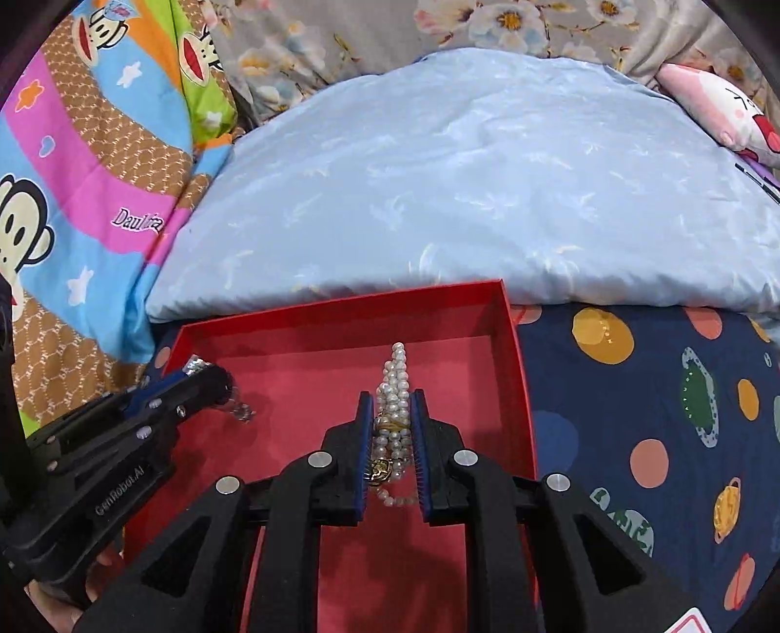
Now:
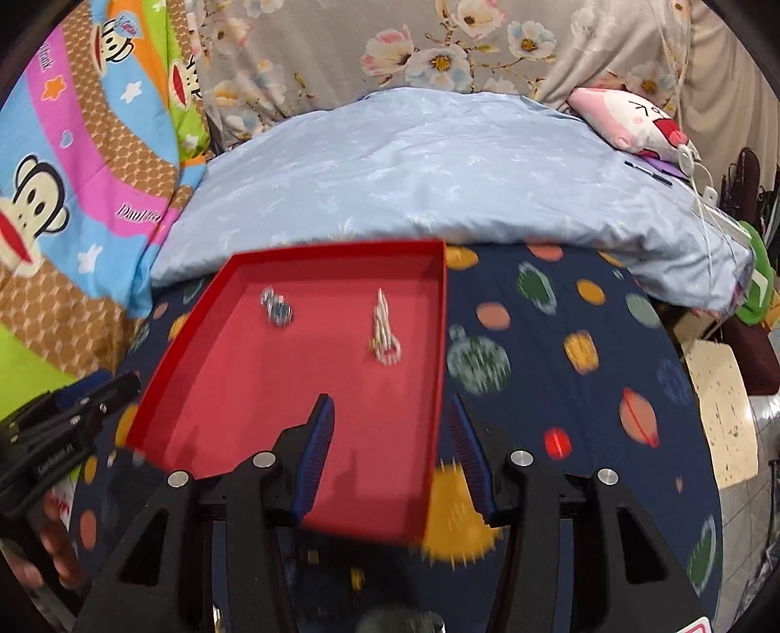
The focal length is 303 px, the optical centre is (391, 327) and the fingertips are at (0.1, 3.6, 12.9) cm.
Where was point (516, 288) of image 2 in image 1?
[681, 406]
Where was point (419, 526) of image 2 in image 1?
out of view
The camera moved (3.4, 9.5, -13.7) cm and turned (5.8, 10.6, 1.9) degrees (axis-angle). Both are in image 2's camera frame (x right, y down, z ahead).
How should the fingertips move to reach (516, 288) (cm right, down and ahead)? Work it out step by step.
Match in image 1: (681, 406)
Lens distortion: too large to triangulate
Estimated depth ≈ 28.4 cm
Right of the camera ≈ 12.5 cm
Down from the camera ≈ -3.9 cm
Offset = (right, down, depth) − fingertips = (12.5, -3.9, 28.4) − (0.1, 3.6, 12.9) = (12.4, -7.5, 15.5) cm
Between the fingers? no
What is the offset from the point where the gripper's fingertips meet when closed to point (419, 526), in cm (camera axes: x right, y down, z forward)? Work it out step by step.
Match in image 1: out of view, so can't triangulate
Estimated depth ≈ 15.9 cm
Right of the camera ≈ 1.8 cm
Down from the camera ≈ 12.5 cm
Offset = (right, down, depth) − fingertips = (1.8, 12.5, 15.9) − (0.1, 3.6, 12.9) = (1.7, 8.9, 3.0) cm
Between the fingers? no
